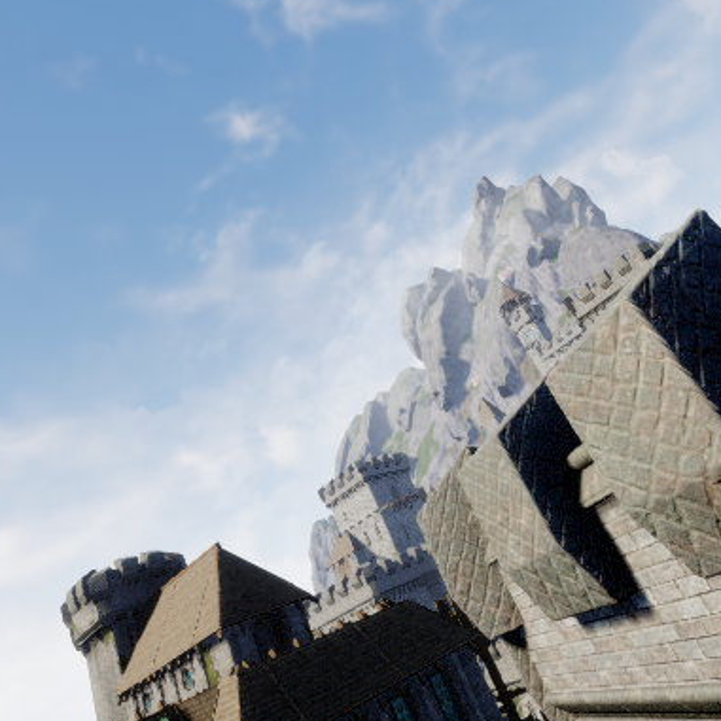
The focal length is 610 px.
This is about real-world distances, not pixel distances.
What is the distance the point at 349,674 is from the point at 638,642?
27428 millimetres

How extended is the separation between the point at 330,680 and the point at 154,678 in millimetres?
17736

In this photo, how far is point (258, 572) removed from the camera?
4192 centimetres

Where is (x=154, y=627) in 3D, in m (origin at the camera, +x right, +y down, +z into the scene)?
(-14.94, 18.91, 45.79)

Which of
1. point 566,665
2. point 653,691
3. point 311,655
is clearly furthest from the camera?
point 311,655

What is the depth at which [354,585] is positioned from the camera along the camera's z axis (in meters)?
79.1

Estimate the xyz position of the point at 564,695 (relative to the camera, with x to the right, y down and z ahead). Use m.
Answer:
(2.41, 3.90, 7.75)

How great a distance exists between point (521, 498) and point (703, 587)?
1665mm

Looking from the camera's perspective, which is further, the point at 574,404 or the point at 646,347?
the point at 574,404

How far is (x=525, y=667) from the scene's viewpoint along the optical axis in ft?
27.5

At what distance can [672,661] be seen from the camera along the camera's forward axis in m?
5.80

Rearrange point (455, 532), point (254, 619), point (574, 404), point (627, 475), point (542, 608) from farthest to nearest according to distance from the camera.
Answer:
point (254, 619) → point (455, 532) → point (542, 608) → point (574, 404) → point (627, 475)

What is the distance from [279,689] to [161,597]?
22.4m

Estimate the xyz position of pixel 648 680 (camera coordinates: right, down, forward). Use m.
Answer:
(2.73, 2.99, 6.22)

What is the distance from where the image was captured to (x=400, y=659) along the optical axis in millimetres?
32558

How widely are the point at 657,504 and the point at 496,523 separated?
2550 mm

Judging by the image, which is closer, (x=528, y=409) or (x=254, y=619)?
(x=528, y=409)

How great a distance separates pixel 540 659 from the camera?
8146 mm

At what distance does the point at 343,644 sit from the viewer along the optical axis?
106 ft

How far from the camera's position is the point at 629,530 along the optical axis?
576 cm

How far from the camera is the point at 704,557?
4.58m

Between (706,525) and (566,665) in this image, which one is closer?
(706,525)

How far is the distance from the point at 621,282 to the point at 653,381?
227 ft
